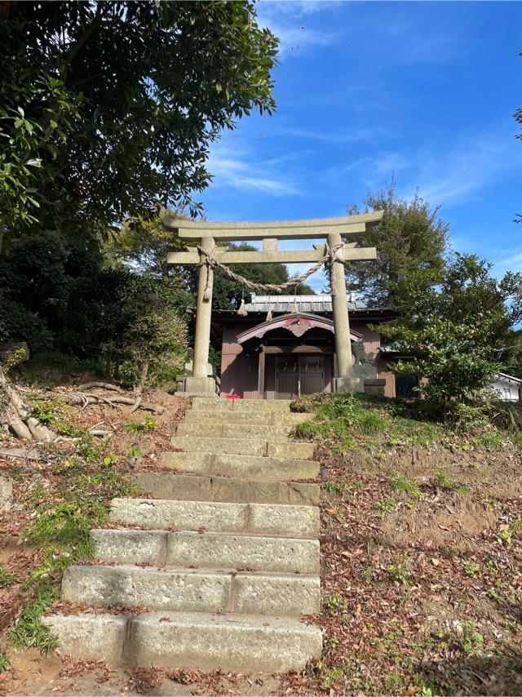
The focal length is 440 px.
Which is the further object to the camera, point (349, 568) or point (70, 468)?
point (70, 468)

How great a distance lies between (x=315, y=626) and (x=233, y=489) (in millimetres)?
1837

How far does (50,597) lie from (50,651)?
0.41 metres

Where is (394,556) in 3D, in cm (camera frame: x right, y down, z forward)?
(124, 193, 405)

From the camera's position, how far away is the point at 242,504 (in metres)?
4.40

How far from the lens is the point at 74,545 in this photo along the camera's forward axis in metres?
3.90

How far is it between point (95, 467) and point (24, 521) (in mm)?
1043

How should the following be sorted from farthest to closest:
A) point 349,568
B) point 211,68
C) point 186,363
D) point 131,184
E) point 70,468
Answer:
point 186,363 > point 131,184 > point 211,68 > point 70,468 > point 349,568

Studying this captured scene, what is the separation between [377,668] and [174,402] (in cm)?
602

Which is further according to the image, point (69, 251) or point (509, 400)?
point (69, 251)

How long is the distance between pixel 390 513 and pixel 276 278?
2673 cm

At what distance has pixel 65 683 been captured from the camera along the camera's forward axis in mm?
2916

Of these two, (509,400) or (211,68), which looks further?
(509,400)

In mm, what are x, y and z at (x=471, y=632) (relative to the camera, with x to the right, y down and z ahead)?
(1591, 2138, 3291)

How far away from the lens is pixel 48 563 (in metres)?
3.66

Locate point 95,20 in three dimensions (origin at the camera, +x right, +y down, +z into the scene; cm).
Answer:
(-230, -457, 608)

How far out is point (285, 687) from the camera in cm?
293

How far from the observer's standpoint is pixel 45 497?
14.6 ft

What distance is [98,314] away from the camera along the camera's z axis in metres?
8.13

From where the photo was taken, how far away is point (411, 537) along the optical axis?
4.38 metres

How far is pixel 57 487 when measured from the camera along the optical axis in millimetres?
4613

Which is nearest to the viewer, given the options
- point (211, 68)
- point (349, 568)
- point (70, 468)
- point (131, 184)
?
point (349, 568)

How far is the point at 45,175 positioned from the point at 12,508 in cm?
385
